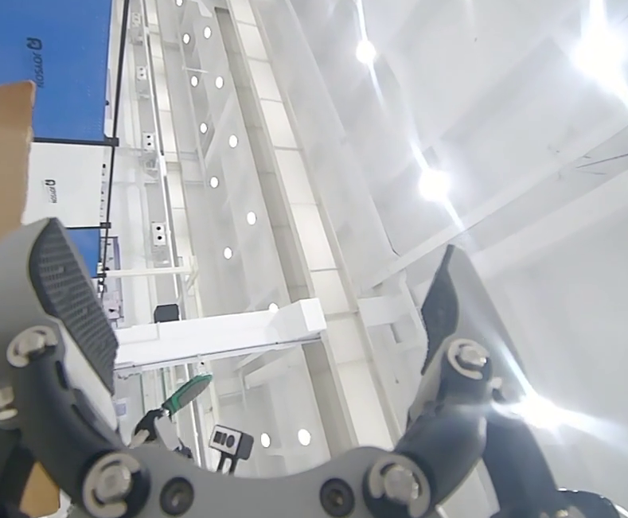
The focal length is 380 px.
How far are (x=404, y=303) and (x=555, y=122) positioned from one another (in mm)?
3601

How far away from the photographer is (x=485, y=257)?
4944 millimetres

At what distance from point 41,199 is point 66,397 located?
3.928 m

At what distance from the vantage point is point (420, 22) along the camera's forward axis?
5209 millimetres

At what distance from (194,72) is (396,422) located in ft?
28.193

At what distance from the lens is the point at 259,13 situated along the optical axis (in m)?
7.489

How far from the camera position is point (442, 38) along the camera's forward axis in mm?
4999

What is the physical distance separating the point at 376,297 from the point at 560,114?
3.992 metres

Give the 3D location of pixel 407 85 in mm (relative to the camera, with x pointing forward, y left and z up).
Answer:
(5567, -1371, 2533)

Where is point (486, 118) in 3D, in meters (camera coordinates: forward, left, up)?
(4.778, -2.092, 1.719)

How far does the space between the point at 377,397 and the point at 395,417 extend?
44.3cm

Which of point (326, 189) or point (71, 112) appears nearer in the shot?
point (71, 112)

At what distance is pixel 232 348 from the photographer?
647.9cm

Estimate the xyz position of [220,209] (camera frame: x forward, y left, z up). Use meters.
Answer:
(8.500, 2.124, 1.133)

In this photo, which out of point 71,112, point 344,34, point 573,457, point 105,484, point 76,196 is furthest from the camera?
point 344,34

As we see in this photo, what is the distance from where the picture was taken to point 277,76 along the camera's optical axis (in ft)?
24.309

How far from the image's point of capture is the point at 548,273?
4375 millimetres

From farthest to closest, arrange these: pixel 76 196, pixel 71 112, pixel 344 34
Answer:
pixel 344 34, pixel 76 196, pixel 71 112

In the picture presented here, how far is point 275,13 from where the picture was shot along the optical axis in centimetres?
721.7

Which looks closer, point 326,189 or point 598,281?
point 598,281

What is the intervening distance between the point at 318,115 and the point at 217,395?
235.10 inches

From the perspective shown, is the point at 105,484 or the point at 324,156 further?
the point at 324,156

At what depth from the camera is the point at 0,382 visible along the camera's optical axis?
2.88 inches
